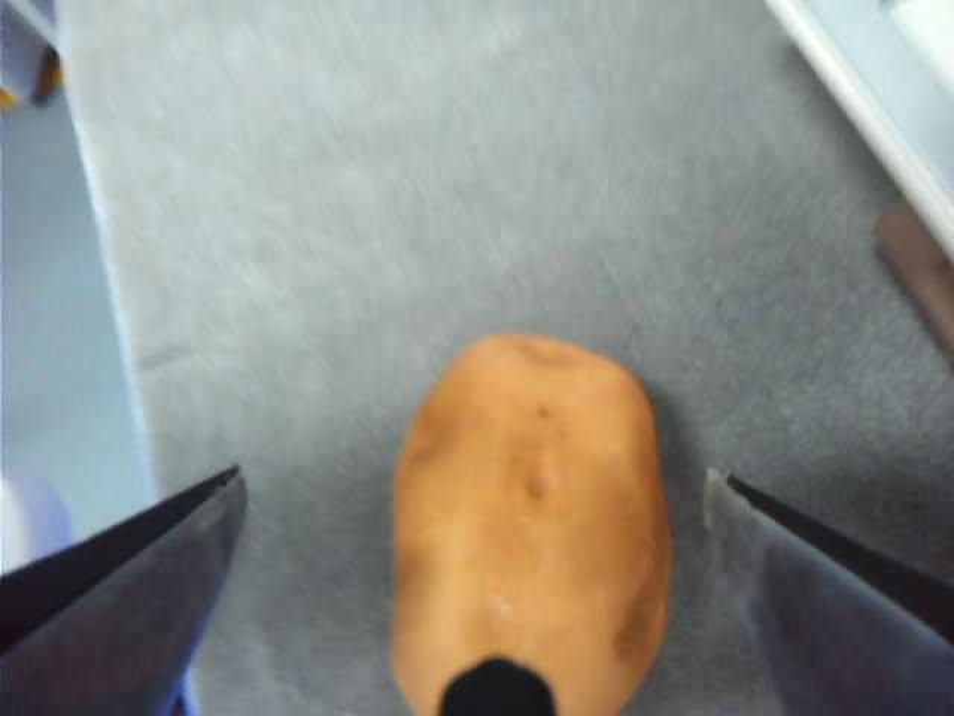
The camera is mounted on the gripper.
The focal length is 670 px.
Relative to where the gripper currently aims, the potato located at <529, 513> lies 0.8cm right and 0.1cm down.
